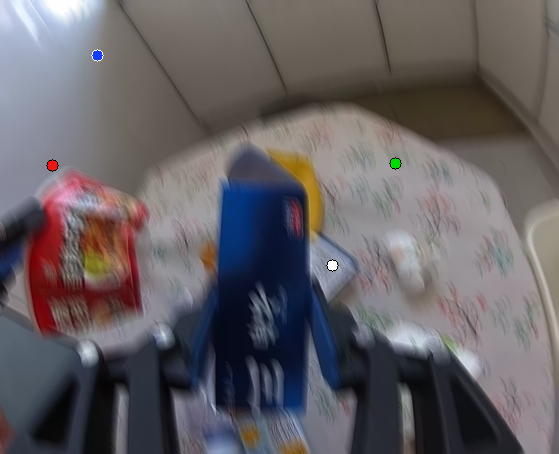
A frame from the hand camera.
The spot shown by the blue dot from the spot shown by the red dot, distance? About 379 mm.
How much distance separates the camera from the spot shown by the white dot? About 246 mm.
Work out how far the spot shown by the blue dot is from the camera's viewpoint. About 489 mm.
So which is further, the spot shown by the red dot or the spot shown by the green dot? The spot shown by the red dot.
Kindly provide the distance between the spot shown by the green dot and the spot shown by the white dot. About 170 mm.
